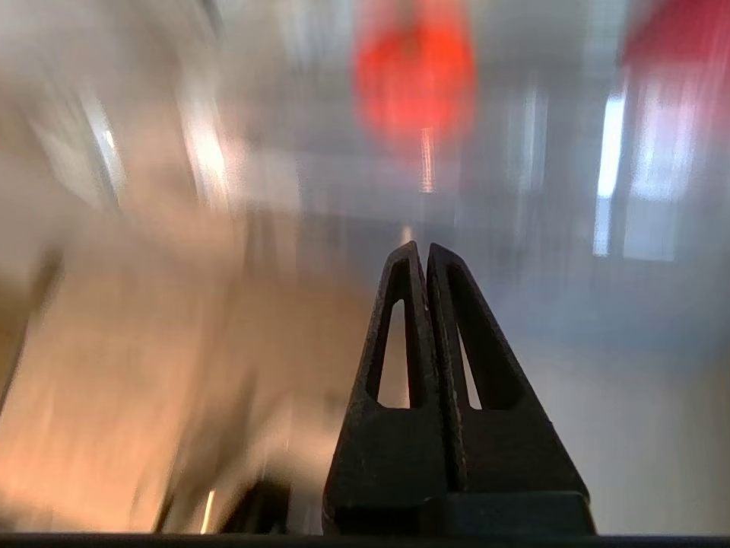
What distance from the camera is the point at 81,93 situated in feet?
2.063

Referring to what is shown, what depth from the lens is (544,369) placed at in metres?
1.031

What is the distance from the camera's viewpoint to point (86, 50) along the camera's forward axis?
1.841ft

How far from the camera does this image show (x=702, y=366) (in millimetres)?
945
